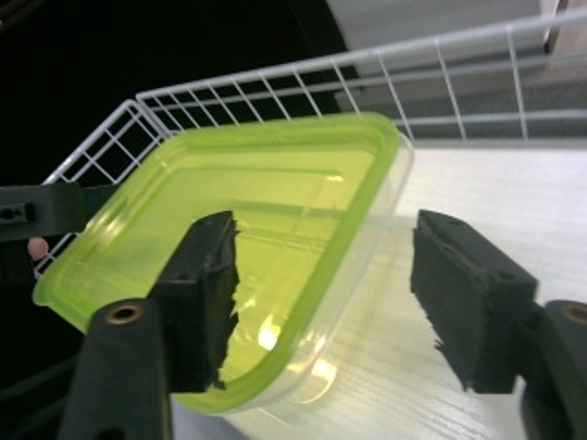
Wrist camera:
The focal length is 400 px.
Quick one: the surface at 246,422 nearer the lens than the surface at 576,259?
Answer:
no
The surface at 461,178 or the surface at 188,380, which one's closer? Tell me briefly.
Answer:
The surface at 188,380, by the look of it.
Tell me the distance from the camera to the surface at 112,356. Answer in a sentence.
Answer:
It's roughly 6.1 centimeters from the lens.
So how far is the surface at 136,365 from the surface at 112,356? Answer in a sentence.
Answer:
It comes to 0.5 centimeters.
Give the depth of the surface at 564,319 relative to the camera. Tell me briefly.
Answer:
Roughly 6.4 centimeters from the viewpoint.
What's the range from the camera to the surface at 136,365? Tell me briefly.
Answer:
5.9 centimeters from the camera.
